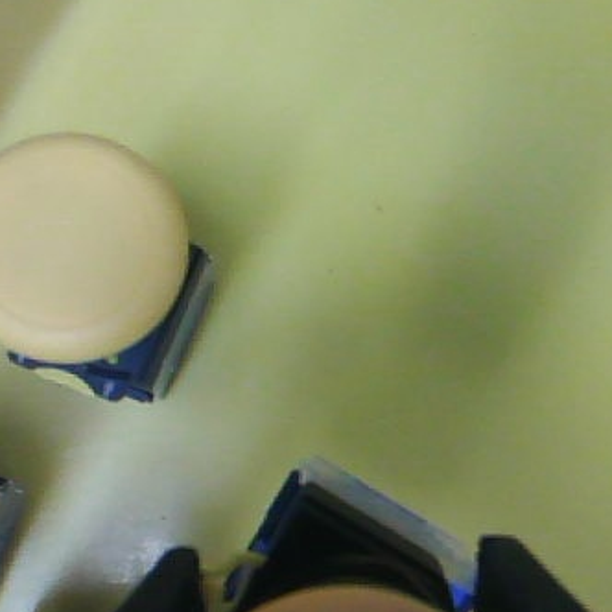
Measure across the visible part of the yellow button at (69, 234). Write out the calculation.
Actual span ≈ 3.8 cm
Edge pixels: (69, 135), (69, 362)
Span in pixels = 362 - 135 = 227 px
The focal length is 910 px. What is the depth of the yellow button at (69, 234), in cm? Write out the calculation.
Distance = focal length × actual span / span in pixels = 910 × 3.8 / 227 = 15.2 cm
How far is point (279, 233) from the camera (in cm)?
23.0
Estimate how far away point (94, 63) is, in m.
0.232
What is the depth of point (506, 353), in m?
0.231
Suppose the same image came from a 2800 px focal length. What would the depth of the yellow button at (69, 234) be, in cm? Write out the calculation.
Distance = focal length × actual span / span in pixels = 2800 × 3.8 / 227 = 46.9 cm
